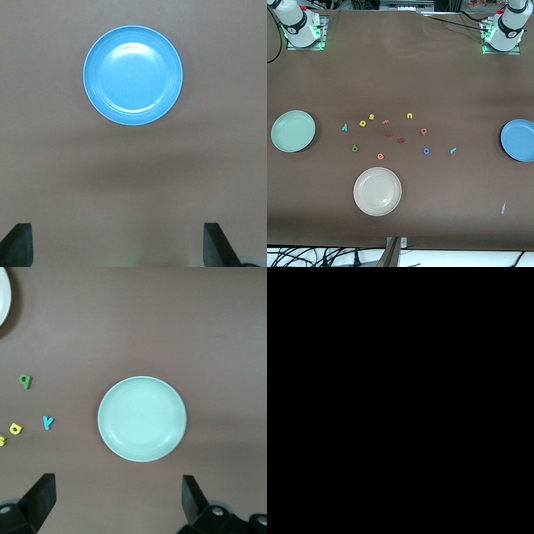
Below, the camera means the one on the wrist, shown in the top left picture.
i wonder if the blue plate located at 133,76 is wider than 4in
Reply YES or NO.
YES
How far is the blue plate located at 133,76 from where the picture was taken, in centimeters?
59.5
